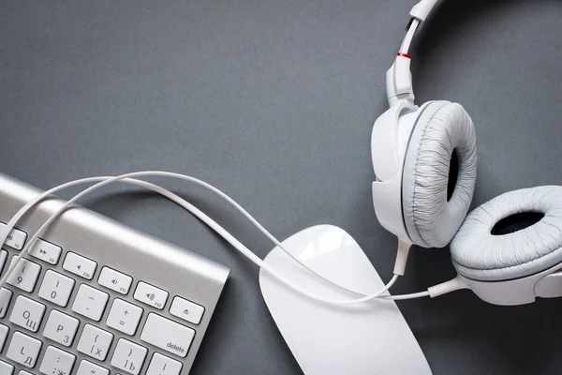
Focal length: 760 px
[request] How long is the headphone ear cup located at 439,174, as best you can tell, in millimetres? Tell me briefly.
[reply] Estimated 69 mm.
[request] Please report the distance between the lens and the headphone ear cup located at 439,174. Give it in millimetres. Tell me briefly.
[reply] 355 mm or so.
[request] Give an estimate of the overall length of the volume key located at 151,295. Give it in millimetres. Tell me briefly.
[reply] Estimated 16 mm.
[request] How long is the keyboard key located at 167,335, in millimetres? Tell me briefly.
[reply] Looks like 25 mm.
